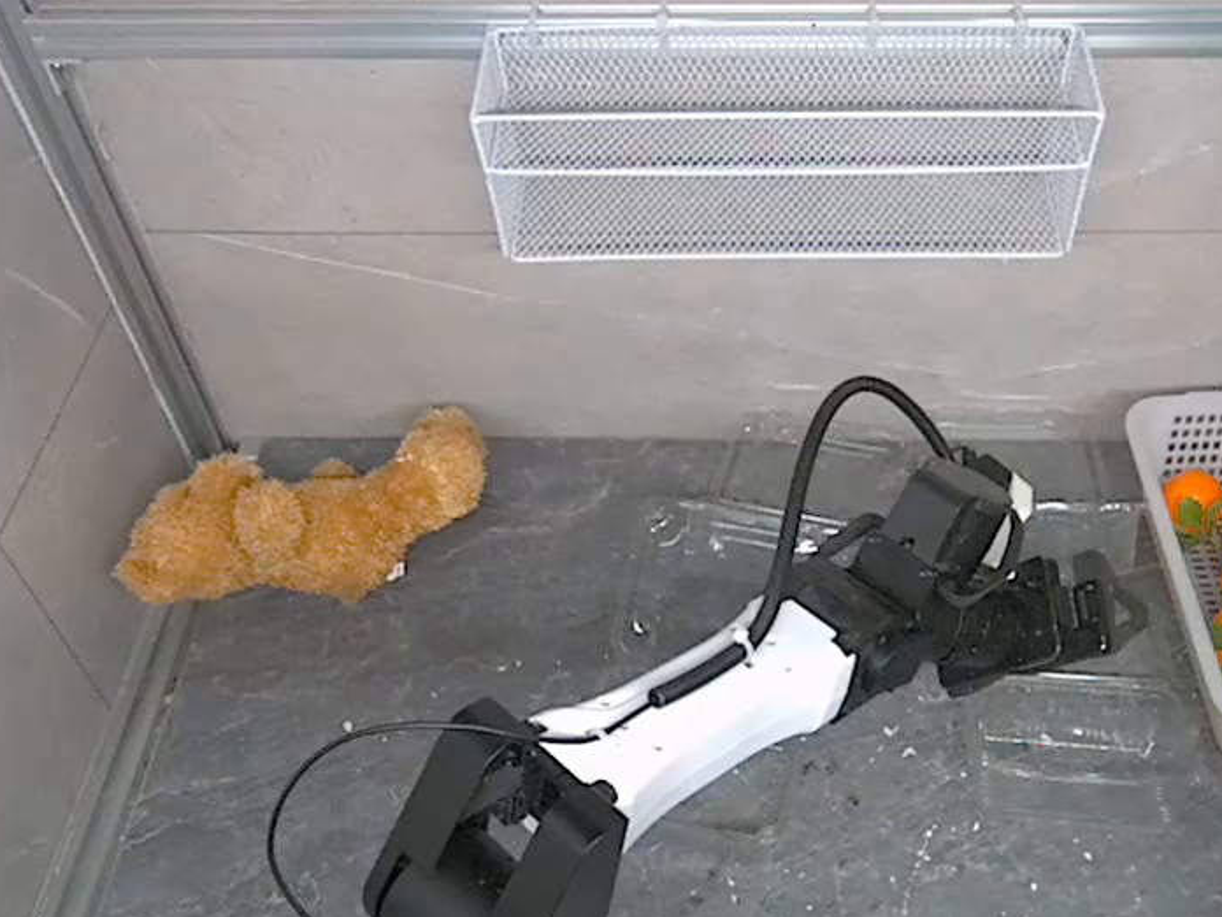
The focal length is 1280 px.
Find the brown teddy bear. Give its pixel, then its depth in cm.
(234, 522), 98.8 cm
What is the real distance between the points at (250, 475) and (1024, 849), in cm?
69.9
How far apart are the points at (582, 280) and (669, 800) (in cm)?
65.3
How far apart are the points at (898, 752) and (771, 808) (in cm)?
11.5
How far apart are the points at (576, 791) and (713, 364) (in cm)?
71.2
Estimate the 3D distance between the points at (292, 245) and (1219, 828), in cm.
89.5
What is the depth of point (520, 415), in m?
1.248
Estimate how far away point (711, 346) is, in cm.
117.8
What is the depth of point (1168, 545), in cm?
102.4
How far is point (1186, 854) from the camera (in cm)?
96.4
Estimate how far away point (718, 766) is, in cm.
62.0
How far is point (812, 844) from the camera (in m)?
0.968
